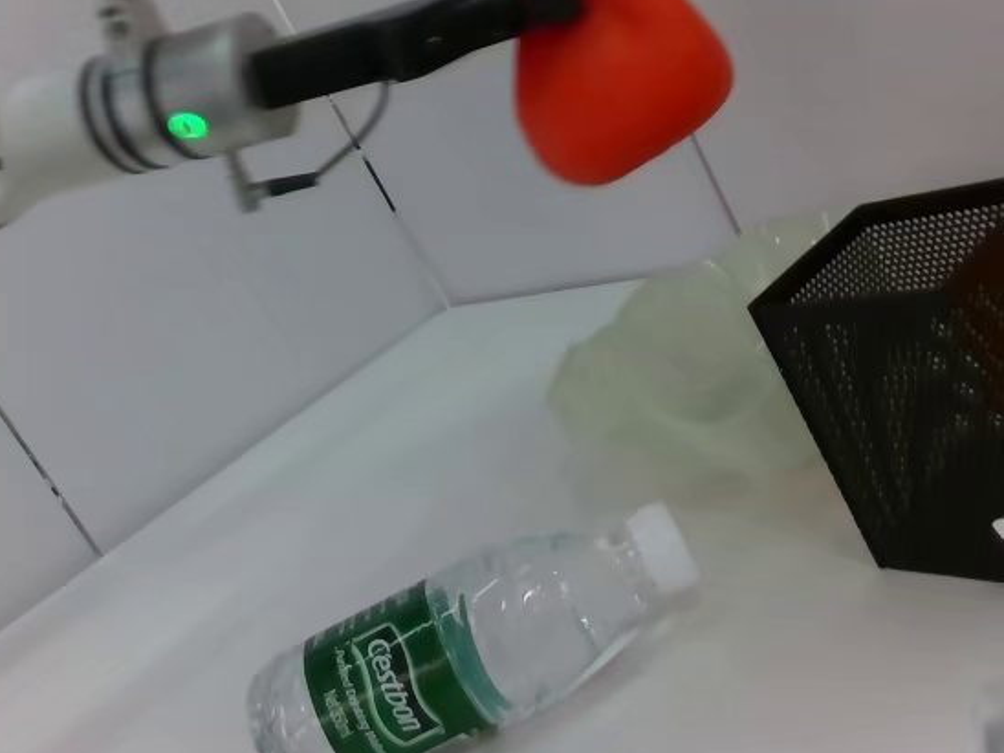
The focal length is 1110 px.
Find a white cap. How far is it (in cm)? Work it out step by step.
Position in the image: (671, 568)
Endpoints: (643, 508), (682, 591)
Apparent size = sqrt((682 - 643)^2 + (591 - 508)^2) = 92 px
Physical size: about 3.3 cm
Depth = focal length * physical size / apparent size = 1110 * 3.3 / 92 = 39.8 cm
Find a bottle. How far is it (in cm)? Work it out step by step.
Position in the image: (497, 638)
Endpoints: (438, 575), (508, 724)
Apparent size = sqrt((508 - 438)^2 + (724 - 575)^2) = 165 px
Physical size: about 6.1 cm
Depth = focal length * physical size / apparent size = 1110 * 6.1 / 165 = 41.0 cm
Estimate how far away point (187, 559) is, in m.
0.823
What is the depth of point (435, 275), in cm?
111.5
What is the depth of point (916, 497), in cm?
36.6
